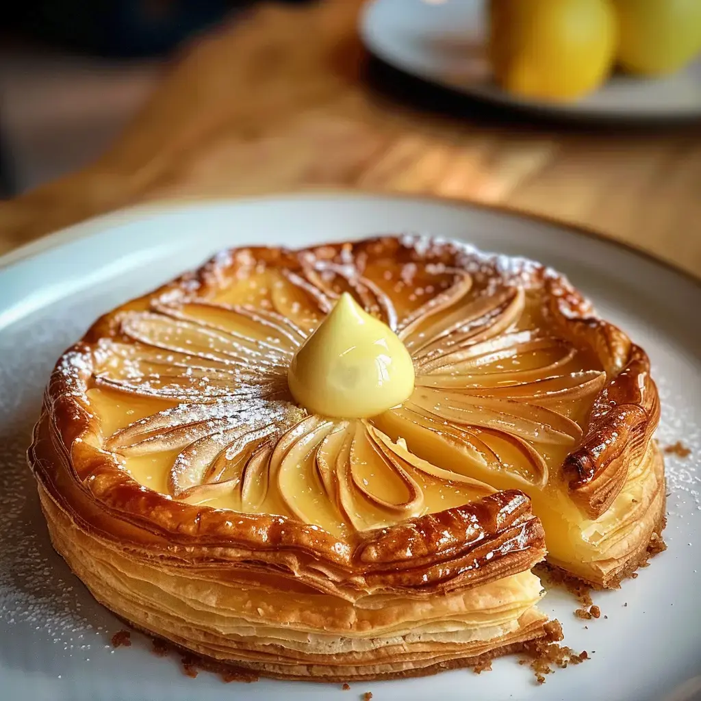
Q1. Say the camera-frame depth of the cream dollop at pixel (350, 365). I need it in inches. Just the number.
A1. 14.5

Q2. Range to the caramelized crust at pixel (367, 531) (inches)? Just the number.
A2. 13.2

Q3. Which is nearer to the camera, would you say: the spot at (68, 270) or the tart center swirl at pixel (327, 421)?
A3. tart center swirl at pixel (327, 421)

